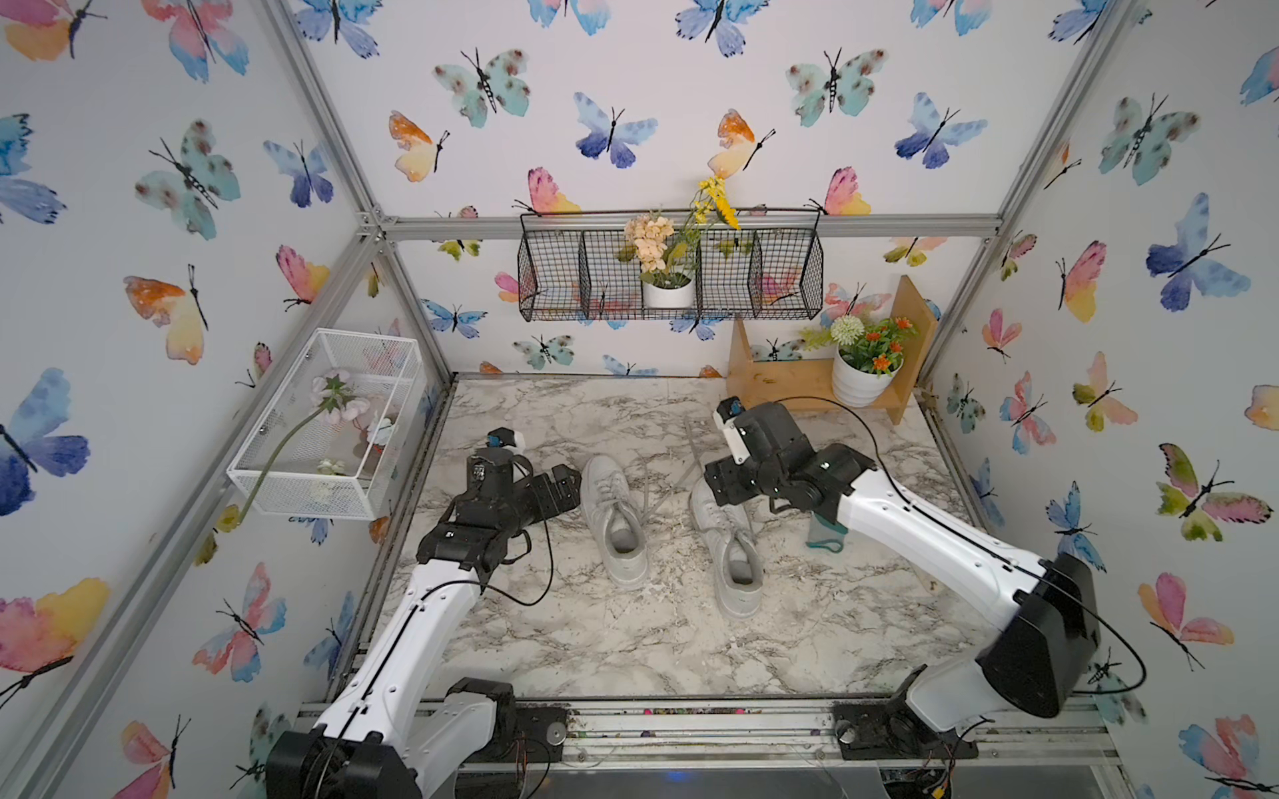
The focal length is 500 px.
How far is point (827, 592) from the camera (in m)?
0.897
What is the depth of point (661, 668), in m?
0.819
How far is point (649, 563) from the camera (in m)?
0.925
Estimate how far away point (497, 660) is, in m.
0.828
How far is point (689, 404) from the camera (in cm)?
118.9
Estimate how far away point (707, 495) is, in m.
0.955
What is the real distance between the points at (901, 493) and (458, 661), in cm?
73.0
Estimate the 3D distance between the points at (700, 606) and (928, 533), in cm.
48.5
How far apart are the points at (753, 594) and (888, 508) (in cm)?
33.5
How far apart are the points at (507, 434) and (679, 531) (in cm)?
40.3
